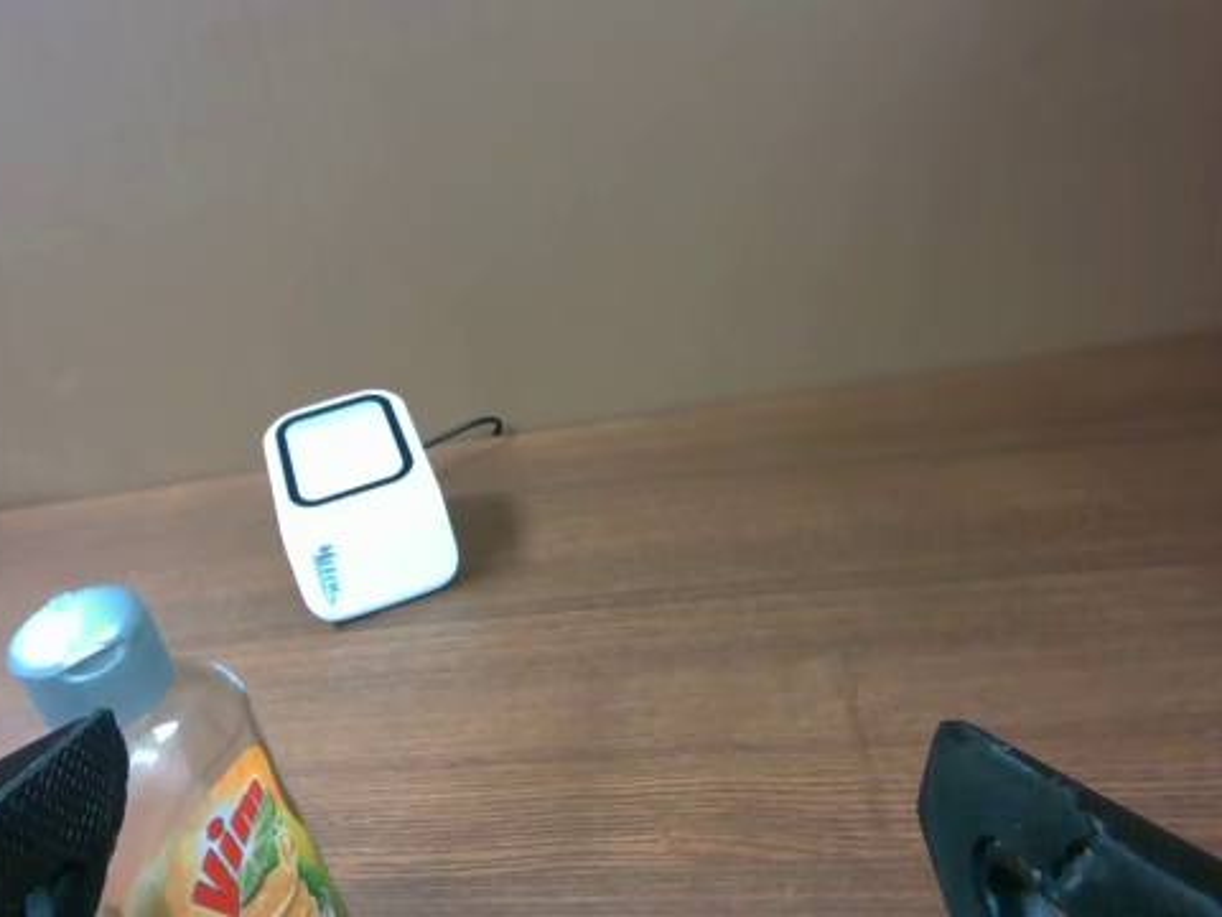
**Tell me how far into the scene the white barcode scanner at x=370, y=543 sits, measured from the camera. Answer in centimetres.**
44.9

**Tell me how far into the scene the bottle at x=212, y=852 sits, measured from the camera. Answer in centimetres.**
20.6

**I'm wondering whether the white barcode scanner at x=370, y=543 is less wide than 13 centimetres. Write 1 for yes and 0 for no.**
1

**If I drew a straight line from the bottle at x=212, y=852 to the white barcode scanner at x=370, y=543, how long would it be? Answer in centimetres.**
24.8

